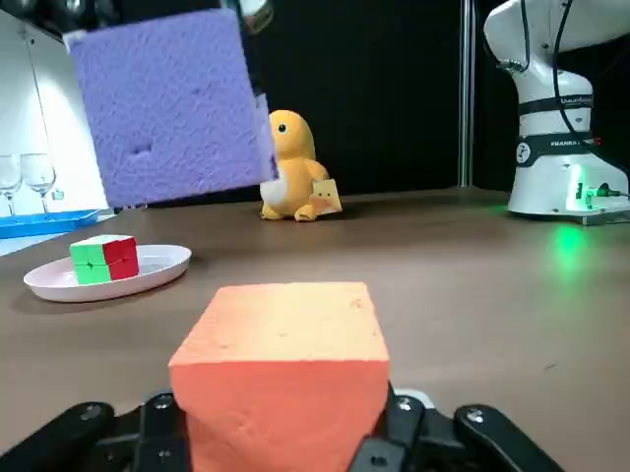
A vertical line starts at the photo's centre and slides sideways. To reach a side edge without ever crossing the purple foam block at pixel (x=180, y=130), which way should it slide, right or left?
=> right
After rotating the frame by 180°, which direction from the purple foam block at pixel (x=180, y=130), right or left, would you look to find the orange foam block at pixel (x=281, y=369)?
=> left
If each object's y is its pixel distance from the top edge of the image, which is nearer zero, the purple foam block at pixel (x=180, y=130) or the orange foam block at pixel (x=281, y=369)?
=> the purple foam block
